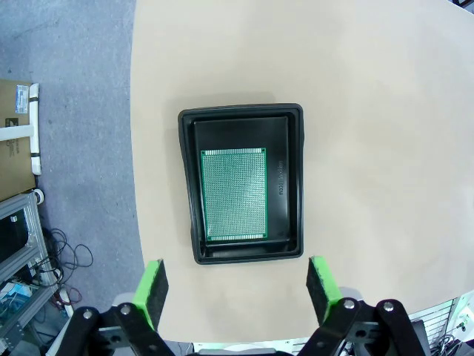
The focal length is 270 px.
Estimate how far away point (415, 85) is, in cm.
31.1
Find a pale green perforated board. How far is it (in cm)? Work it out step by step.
Pixel: (234, 173)
Opposite edges: (233, 149), (237, 238)
Span in the image = sqrt((237 - 233)^2 + (238 - 149)^2) = 89 px
True span ≈ 11.7 cm
Distance = focal length * true span / span in the image = 270 * 11.7 / 89 = 35.5 cm
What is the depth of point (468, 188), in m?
0.352
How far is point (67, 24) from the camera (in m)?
1.001
